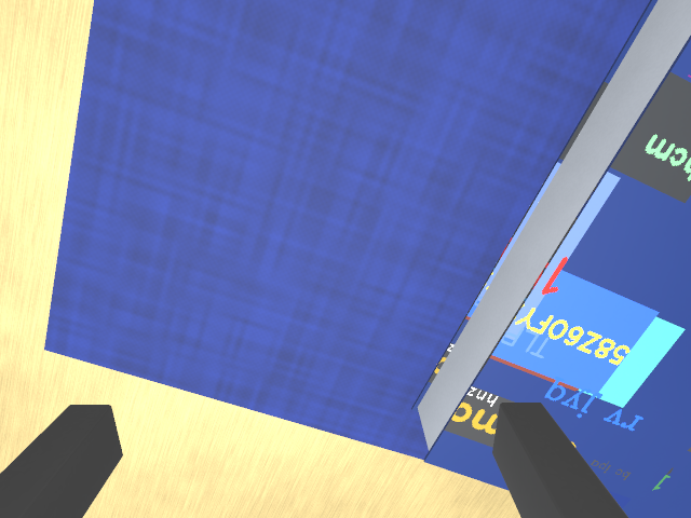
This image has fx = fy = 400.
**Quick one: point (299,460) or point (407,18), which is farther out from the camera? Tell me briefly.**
Point (299,460) is more distant.

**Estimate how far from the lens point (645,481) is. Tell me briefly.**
Roughly 136 millimeters from the viewpoint.

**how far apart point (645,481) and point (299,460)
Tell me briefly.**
Straight line: 125 millimeters.

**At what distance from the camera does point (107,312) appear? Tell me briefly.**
The camera is 143 millimeters from point (107,312).

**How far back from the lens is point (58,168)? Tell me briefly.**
It's roughly 127 millimeters from the lens.

